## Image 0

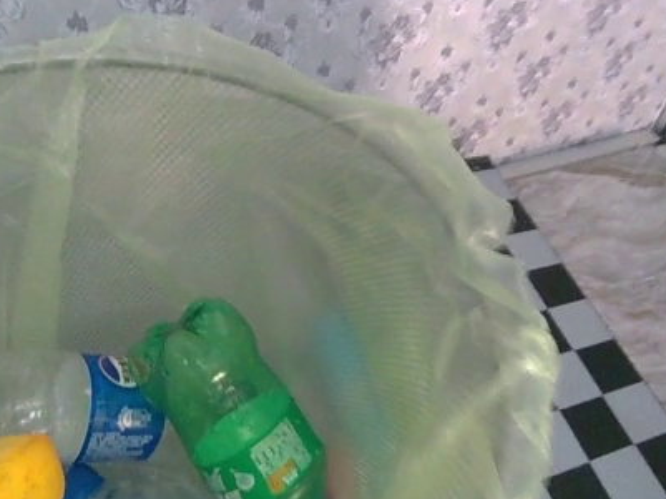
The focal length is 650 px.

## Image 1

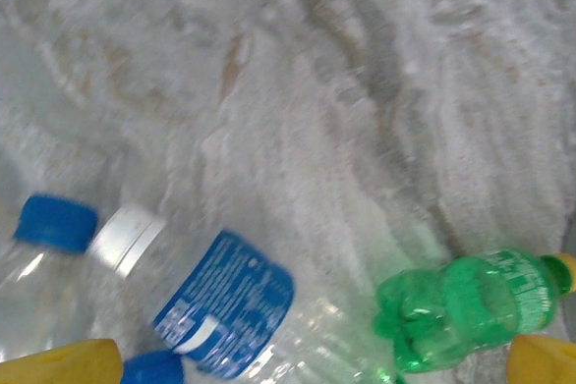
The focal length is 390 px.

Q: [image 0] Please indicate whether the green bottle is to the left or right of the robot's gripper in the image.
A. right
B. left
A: B
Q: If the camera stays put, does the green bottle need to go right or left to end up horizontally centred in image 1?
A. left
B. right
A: A
